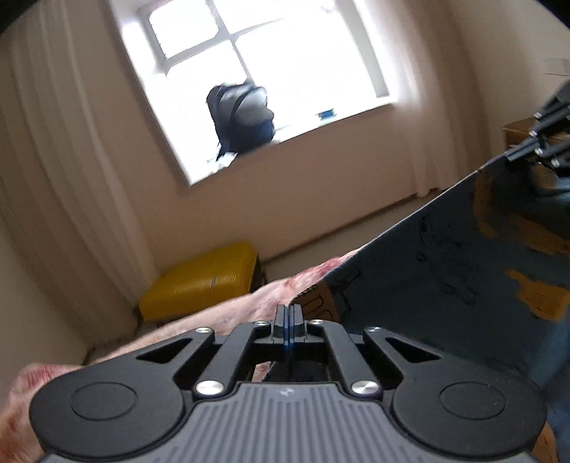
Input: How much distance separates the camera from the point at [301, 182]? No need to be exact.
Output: ~1.4 metres
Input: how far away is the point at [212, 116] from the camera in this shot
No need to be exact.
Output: ~1.3 metres
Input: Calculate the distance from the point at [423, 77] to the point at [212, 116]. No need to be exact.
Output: ~1.2 metres
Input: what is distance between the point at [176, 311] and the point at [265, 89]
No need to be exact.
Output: ~1.3 metres
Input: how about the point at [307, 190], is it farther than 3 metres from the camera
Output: no
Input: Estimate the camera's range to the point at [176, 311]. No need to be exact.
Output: ~1.3 metres
